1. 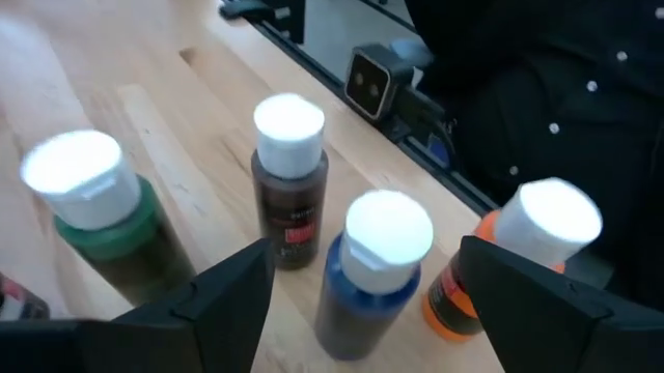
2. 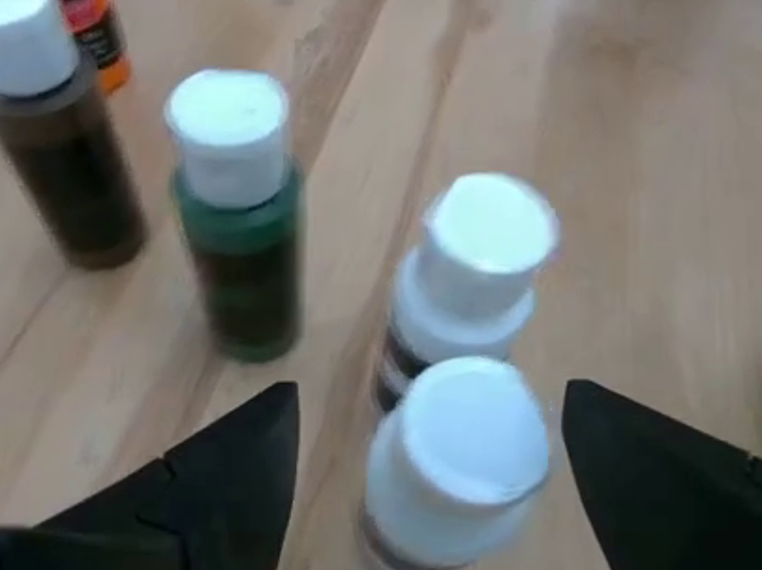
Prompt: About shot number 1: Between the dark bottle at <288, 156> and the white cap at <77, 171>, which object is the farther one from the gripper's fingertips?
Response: The white cap

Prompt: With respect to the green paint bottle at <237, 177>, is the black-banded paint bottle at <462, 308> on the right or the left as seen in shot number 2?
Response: Right

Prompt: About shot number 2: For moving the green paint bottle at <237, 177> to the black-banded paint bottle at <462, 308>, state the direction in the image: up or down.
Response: Down

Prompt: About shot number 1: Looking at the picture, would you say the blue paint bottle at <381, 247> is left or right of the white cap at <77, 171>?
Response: Right

